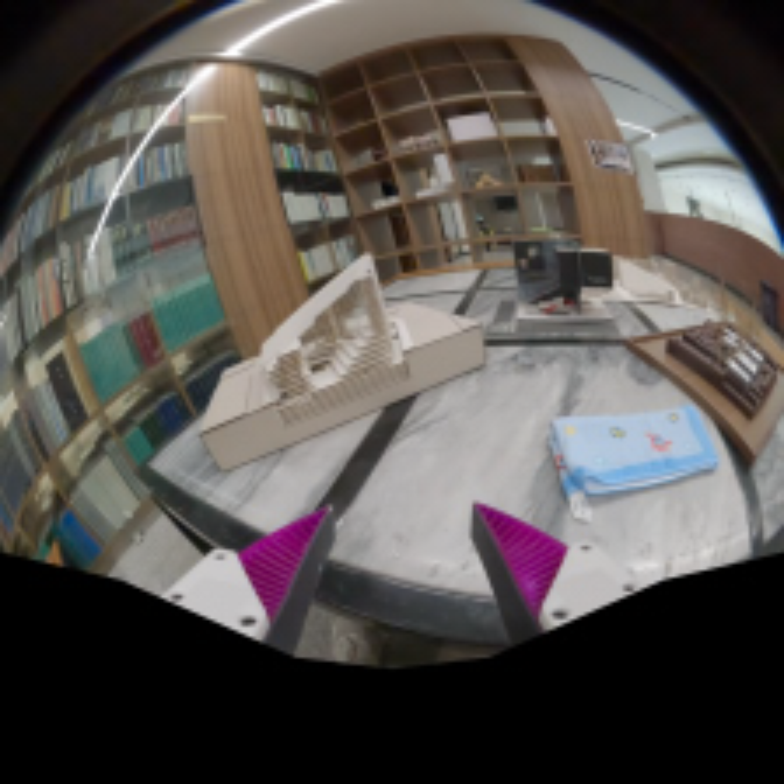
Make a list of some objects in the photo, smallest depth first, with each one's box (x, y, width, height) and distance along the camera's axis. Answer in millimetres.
- white architectural model: [203, 256, 280, 213], 536 mm
- book: [130, 312, 34, 56], 1058 mm
- book: [154, 273, 70, 81], 1311 mm
- book: [182, 350, 60, 63], 1380 mm
- wooden bookshelf: [256, 66, 101, 228], 2335 mm

